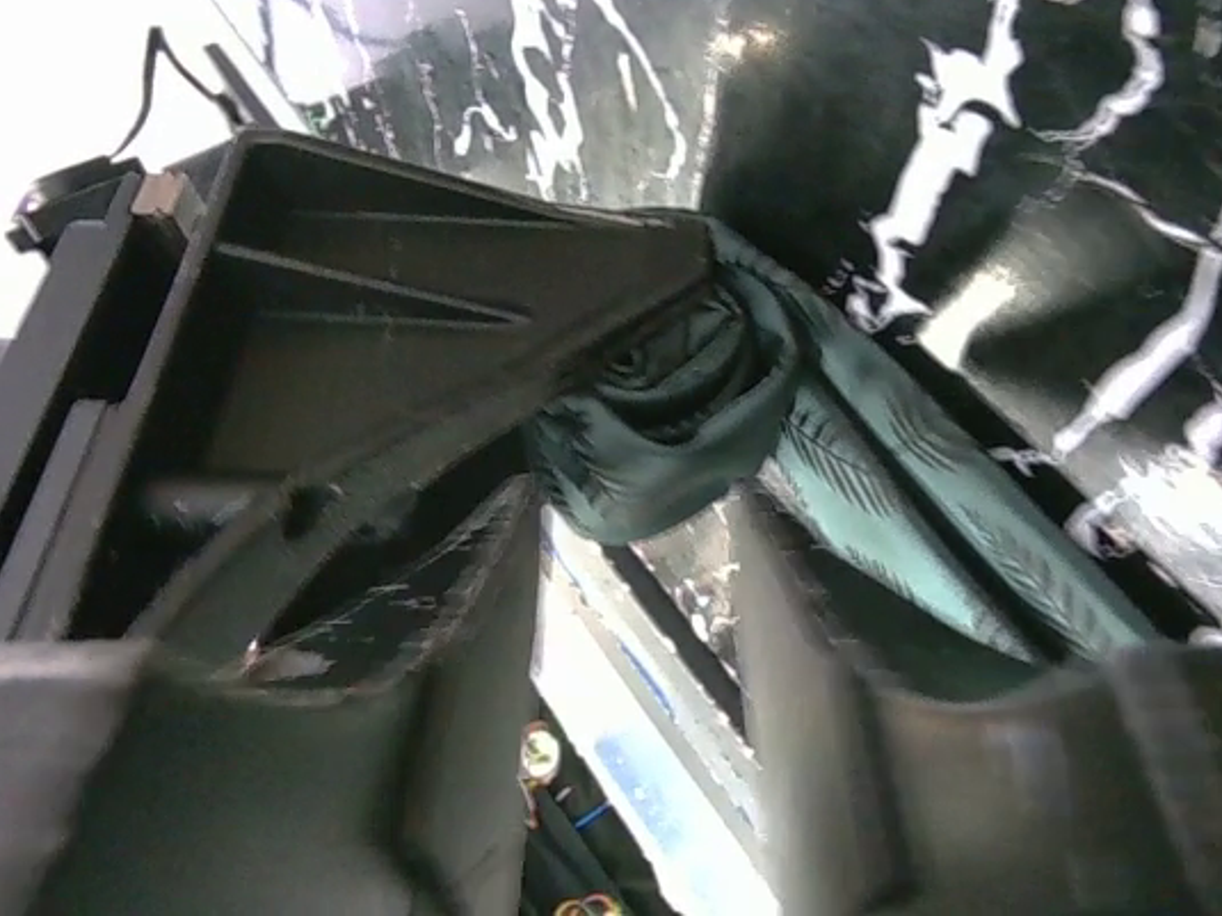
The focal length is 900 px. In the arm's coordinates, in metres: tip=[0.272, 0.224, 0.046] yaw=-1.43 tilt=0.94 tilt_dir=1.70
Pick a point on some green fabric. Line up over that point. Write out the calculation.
Green fabric: at (764, 378)
Where the gripper would land: (745, 427)
Gap right in the picture ~ -0.003 m
Gap up in the picture ~ 0.007 m
Picture right, in the arm's axes = (cos(yaw), sin(yaw)) = (cos(-1.43), sin(-1.43)) = (0.140, -0.990)
Picture up, in the arm's axes = (-sin(yaw), cos(yaw)) = (0.990, 0.140)
Move = gap right * picture right + gap up * picture up = -0.003 * (0.140, -0.990) + 0.007 * (0.990, 0.140) = (0.007, 0.004) m
Goal = tip + move = (0.272, 0.224) + (0.007, 0.004) = (0.279, 0.228) m
Distance to move = sqrt(0.007**2 + 0.004**2) = 0.008 m
Lined up to begin with (within 0.02 m)? 0.008 < 0.02, so yes
